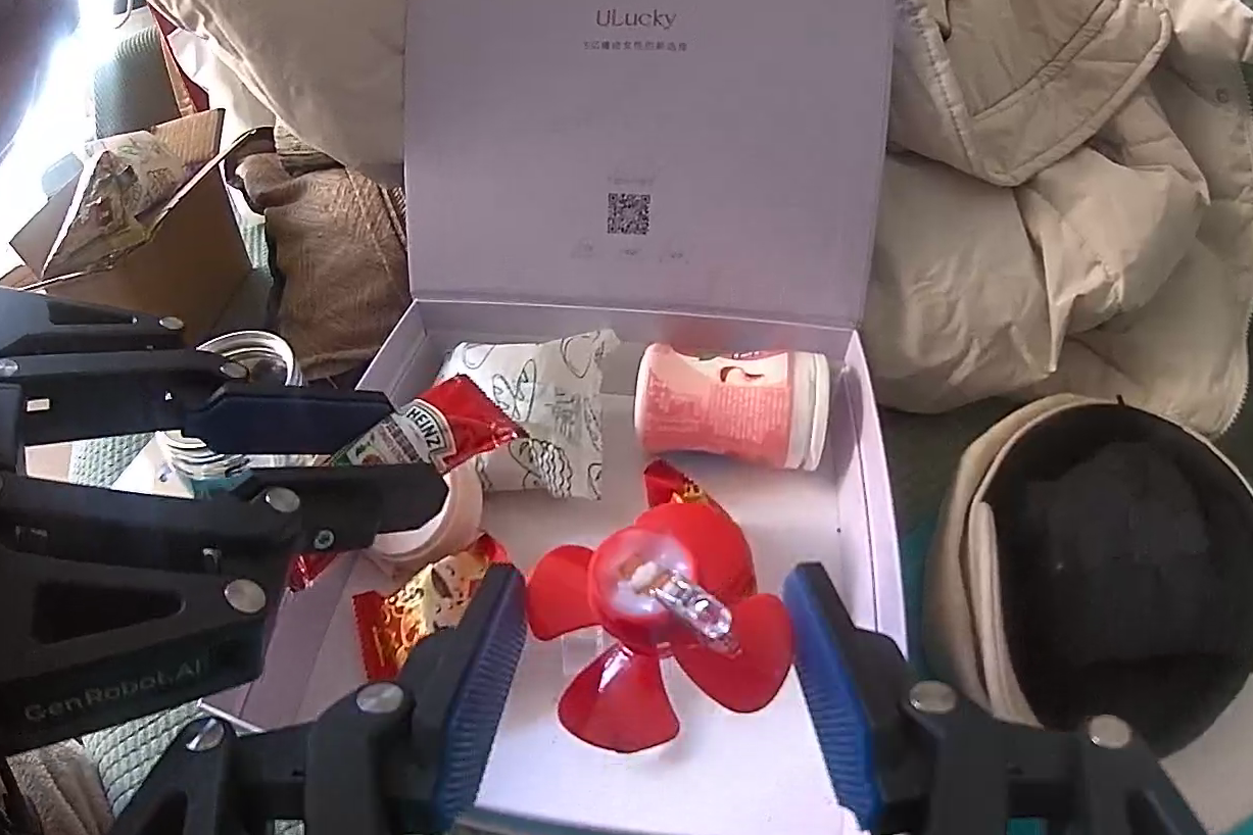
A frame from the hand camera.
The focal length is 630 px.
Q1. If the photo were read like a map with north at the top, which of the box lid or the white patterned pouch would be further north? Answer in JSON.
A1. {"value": "the box lid"}

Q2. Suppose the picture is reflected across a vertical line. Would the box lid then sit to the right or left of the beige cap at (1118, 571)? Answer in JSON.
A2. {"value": "right"}

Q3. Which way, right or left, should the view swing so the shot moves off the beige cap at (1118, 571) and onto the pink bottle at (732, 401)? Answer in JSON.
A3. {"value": "left"}

